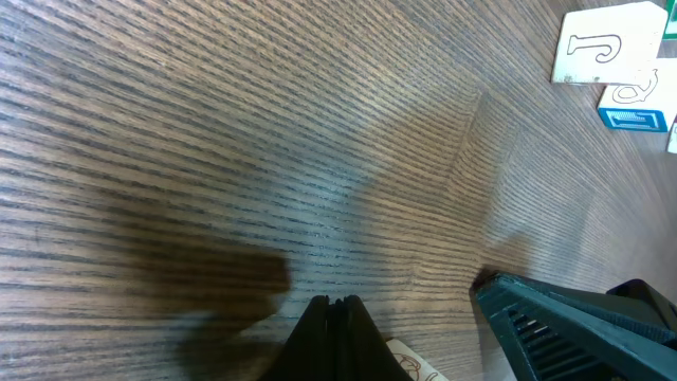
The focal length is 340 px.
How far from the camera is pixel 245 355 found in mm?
98

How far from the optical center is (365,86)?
10.0cm

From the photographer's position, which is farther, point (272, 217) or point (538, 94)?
point (538, 94)

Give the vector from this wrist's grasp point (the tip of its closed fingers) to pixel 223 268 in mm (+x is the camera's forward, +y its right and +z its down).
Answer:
(-8, -29, -14)

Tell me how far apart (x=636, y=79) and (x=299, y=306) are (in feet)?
0.543

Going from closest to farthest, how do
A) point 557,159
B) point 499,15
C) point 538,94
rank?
point 499,15 < point 538,94 < point 557,159

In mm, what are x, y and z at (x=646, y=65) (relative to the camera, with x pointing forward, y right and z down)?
(144, 130, -54)

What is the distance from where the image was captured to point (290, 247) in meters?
0.098

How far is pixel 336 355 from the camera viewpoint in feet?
0.247

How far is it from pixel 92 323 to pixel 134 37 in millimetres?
60

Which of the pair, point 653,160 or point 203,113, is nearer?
point 203,113

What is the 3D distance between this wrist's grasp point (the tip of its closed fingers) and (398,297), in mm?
46

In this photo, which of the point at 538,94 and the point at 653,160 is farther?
the point at 653,160

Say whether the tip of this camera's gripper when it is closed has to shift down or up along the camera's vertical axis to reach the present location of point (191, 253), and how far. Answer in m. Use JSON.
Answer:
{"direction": "up", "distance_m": 0.019}

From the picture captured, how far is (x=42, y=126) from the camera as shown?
0.060 meters

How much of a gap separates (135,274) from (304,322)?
0.127 feet

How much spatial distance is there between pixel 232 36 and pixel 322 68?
24 millimetres

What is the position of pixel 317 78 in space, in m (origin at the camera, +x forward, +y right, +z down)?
(0.090, -0.006, -0.029)

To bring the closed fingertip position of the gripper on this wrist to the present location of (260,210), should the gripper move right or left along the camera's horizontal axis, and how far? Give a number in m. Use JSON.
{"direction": "left", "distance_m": 0.020}

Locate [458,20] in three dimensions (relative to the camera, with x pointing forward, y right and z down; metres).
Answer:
(0.115, 0.040, -0.058)

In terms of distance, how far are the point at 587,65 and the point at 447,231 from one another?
94 millimetres

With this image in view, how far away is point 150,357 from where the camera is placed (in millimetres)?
82

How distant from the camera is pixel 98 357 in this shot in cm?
7.5

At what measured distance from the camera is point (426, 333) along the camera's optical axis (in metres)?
0.154

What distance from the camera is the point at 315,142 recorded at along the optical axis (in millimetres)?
95

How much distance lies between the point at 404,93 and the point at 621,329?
13.5 cm

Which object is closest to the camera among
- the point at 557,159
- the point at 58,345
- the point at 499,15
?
the point at 58,345
